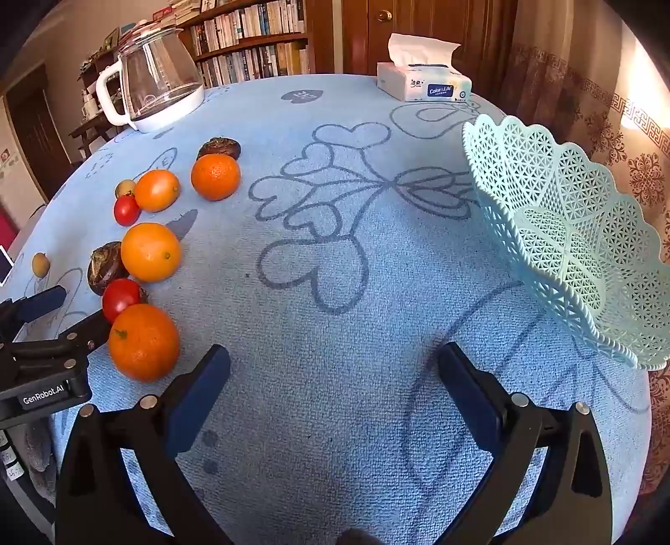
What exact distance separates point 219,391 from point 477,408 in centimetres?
10.0

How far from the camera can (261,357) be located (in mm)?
110

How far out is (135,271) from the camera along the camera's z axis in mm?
116

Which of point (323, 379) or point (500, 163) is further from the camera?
point (500, 163)

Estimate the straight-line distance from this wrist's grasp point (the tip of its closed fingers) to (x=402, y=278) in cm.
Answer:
5.0

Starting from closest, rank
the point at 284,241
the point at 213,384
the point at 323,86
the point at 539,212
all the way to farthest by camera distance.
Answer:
1. the point at 213,384
2. the point at 284,241
3. the point at 539,212
4. the point at 323,86

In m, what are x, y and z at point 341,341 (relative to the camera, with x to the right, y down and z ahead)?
(0.004, 0.030, 0.115)

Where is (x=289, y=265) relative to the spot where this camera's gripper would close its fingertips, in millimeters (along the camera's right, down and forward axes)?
(-24, -42, 8)

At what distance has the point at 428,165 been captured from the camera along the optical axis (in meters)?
0.193

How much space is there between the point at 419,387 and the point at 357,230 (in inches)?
3.67

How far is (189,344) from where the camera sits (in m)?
0.111

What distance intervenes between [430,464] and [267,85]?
0.486m

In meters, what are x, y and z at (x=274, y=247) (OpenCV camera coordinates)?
(-0.033, -0.015, 0.145)

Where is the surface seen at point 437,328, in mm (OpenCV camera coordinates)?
(51, 26, 117)

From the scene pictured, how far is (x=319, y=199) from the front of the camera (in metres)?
0.166

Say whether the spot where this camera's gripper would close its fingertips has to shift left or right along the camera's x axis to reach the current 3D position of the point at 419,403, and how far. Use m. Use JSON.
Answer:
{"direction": "right", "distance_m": 0.037}

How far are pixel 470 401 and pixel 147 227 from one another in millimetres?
175

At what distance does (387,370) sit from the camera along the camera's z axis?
107mm

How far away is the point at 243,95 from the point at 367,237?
33.4 centimetres

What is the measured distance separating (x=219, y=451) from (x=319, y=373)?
0.058m

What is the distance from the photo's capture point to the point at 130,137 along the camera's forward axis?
0.259 m

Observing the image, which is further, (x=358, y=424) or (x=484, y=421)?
(x=358, y=424)

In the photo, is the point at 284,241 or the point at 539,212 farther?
the point at 539,212

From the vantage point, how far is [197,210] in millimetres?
165

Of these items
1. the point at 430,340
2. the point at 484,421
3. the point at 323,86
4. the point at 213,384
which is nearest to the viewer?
the point at 484,421

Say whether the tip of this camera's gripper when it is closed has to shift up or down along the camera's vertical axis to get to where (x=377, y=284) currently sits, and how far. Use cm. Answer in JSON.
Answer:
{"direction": "up", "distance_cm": 3.2}

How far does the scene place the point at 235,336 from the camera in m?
0.115
